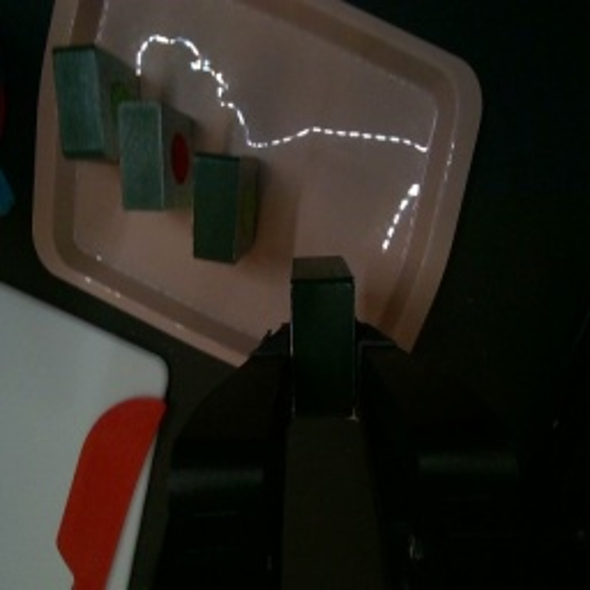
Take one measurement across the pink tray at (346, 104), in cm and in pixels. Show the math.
Physical size: about 23.3 cm
Opposite edges: (35, 182), (464, 182)
Size in the image = 464 - 35 = 429 px
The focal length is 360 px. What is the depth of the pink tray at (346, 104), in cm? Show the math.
Distance from the camera = focal length * physical size / size in the image = 360 * 23.3 / 429 = 19.6 cm
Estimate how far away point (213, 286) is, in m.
0.208
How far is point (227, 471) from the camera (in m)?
0.071
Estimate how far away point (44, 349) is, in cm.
23.1
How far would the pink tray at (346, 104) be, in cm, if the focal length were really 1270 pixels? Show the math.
Distance from the camera = focal length * physical size / size in the image = 1270 * 23.3 / 429 = 69.0 cm
